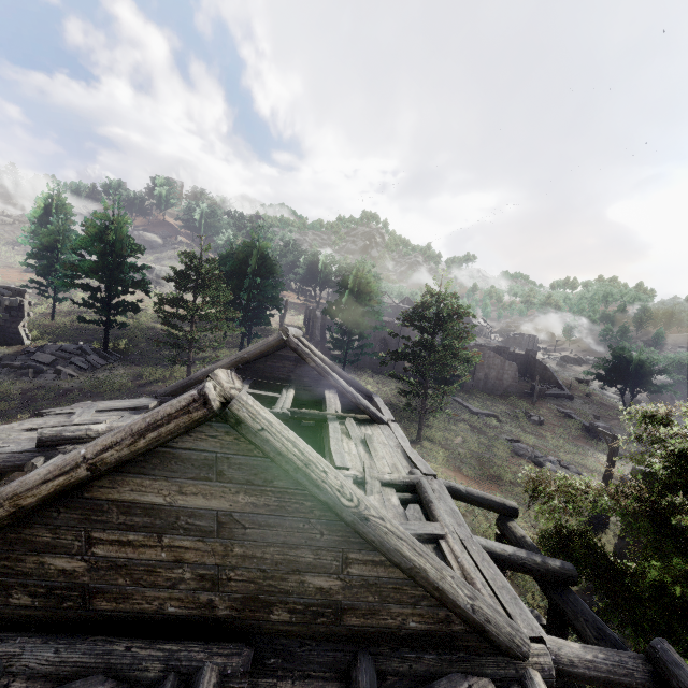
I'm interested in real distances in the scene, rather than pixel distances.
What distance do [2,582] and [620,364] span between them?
56.9 metres

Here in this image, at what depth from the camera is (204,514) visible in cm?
402

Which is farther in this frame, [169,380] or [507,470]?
[169,380]

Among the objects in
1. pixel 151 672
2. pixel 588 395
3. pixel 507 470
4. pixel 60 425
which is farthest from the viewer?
pixel 588 395

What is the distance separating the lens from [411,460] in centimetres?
1053

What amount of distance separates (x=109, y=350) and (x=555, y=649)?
3009 cm

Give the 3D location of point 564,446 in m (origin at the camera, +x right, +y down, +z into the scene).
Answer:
(21.21, 9.86, 33.03)

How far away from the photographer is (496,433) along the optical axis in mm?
29828

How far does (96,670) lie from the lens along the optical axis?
375 cm

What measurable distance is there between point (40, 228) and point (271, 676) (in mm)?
48456

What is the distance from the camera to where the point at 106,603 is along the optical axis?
4.07 meters

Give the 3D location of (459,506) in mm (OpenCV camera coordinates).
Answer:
(5448, 7679, 16219)

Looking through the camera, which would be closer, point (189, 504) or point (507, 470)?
point (189, 504)

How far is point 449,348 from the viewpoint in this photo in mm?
22156

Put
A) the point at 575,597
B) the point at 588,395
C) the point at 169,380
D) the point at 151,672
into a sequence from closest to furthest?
the point at 151,672 → the point at 575,597 → the point at 169,380 → the point at 588,395

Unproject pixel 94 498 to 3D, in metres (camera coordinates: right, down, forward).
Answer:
(-2.83, 1.75, 3.90)

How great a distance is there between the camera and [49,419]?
10242 millimetres

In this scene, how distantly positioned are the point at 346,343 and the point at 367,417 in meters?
16.9

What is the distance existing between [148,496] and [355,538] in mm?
2470

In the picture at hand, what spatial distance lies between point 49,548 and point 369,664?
4022 millimetres

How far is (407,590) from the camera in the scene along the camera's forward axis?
435 cm

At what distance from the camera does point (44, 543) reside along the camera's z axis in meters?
3.93
